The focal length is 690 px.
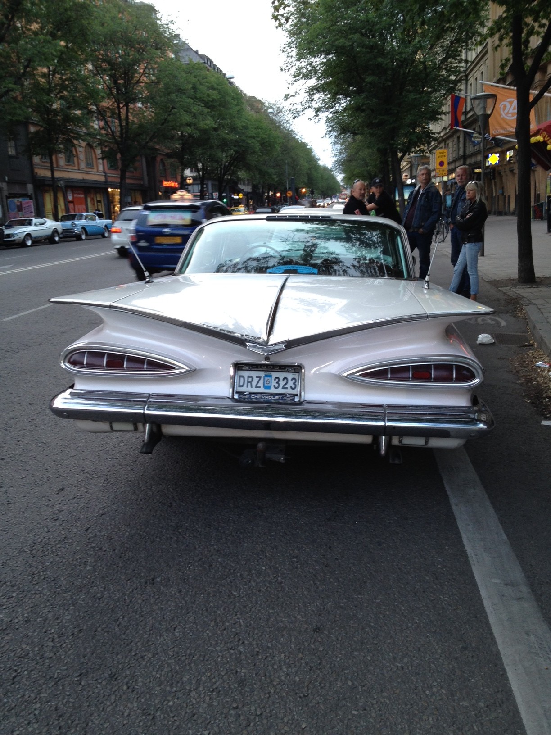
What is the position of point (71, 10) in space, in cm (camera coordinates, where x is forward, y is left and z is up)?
(3766, 1106, 1939)

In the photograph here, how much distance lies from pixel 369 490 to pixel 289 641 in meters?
1.47

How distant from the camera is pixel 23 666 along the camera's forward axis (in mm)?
2336

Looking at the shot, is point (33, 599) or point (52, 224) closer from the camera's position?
point (33, 599)

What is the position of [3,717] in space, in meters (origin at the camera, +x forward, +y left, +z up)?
(2.10, 0.82, -1.06)

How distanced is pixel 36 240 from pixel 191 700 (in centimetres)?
3682

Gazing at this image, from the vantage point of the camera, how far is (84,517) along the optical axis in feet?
11.6

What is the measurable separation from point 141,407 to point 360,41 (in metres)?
28.2

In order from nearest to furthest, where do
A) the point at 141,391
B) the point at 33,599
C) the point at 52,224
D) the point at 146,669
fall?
the point at 146,669 → the point at 33,599 → the point at 141,391 → the point at 52,224

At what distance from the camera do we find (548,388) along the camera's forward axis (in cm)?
596

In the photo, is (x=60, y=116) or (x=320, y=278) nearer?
(x=320, y=278)

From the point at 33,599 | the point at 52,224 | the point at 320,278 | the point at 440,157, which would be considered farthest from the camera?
the point at 52,224

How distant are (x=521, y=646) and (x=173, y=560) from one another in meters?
1.46

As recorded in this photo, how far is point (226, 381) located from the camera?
3.21 metres

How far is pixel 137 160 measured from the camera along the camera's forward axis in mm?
67938

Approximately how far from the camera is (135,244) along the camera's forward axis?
47.2 feet

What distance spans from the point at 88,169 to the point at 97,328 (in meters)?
57.9

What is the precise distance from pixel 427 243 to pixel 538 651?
9328 mm

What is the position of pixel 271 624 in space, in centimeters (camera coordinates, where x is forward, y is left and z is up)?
(258, 2, -96)

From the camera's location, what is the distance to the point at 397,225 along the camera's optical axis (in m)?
4.84

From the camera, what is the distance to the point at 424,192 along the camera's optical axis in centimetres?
1084

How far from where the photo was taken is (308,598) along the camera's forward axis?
2754 millimetres

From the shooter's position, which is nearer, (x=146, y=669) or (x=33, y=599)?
(x=146, y=669)
